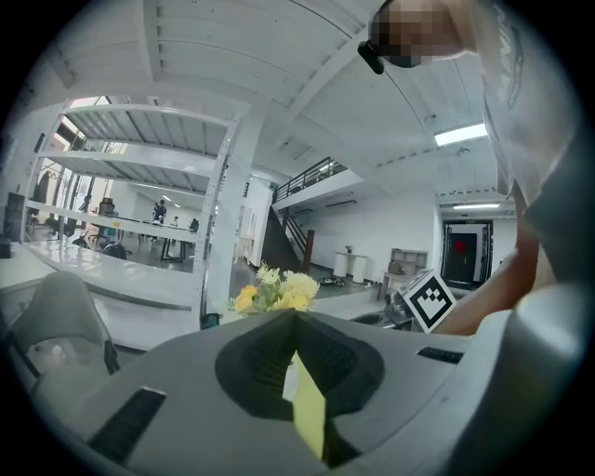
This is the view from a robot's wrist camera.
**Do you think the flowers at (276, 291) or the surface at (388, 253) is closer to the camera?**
flowers at (276, 291)

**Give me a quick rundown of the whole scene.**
It's a large white room with a beamed ceiling, seen through a fisheye lens. White shelves and a grey chair are on the left, a staircase with a railing is further back, and a person stands close on the right near a black-and-white square marker. Yellow flowers show just beyond the gripper.

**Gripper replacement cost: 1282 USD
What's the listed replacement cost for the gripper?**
1282 USD

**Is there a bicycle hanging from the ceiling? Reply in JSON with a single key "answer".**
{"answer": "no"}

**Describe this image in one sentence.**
A fisheye view over a gripper's dark jaws shows a bright indoor space with metal shelving, yellow flowers and a person leaning in at the right.

